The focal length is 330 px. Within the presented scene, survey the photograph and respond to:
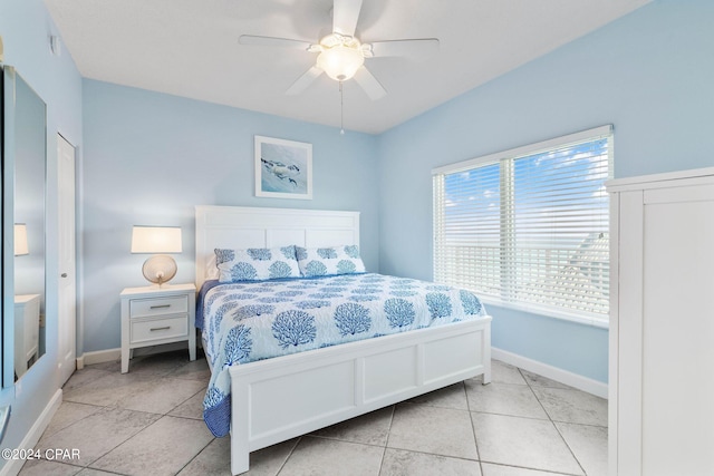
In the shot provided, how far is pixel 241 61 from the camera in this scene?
2.77m

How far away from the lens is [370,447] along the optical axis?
1.84m

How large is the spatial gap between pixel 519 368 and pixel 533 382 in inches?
11.8

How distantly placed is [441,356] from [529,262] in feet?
3.97

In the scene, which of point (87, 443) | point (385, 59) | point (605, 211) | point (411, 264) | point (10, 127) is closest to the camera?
point (10, 127)

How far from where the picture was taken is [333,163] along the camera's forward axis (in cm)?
443

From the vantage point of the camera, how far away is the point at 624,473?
3.02 ft

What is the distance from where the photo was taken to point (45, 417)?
2.01m

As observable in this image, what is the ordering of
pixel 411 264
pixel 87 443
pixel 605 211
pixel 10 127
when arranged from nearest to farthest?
pixel 10 127 < pixel 87 443 < pixel 605 211 < pixel 411 264

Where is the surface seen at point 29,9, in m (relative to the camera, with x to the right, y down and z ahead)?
(-1.85, -1.29, 1.85)

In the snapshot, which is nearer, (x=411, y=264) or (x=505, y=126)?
(x=505, y=126)

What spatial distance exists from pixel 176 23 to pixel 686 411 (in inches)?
126

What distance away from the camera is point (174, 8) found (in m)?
2.14

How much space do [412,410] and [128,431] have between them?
1778mm

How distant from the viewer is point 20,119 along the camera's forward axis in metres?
1.62

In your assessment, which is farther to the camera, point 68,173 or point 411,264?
point 411,264

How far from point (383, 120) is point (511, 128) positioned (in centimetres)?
173

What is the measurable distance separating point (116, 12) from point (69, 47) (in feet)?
2.50

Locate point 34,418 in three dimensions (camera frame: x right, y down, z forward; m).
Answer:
(-1.86, 1.04, 1.88)

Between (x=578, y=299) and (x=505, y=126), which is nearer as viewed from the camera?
(x=578, y=299)

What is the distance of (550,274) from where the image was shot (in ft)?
8.87

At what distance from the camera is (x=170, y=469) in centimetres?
166

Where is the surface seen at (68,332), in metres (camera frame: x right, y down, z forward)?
(-2.45, 0.80, 2.77)
